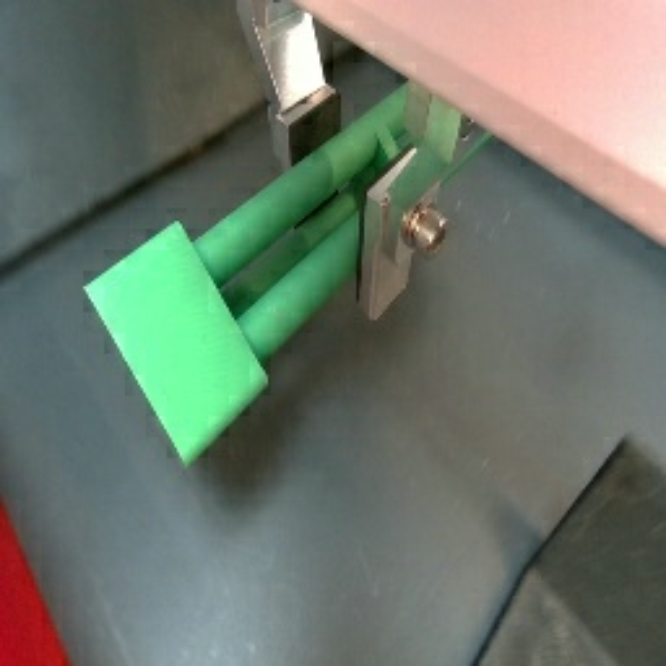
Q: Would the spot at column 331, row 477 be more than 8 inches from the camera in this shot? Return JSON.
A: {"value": false}
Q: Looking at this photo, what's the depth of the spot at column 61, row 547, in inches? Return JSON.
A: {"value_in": 5.1}
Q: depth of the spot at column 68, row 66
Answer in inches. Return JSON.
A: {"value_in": 7.2}
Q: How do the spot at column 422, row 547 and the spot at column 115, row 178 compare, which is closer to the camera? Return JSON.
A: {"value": "spot at column 422, row 547"}
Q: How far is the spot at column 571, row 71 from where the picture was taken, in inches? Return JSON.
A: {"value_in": 2.3}
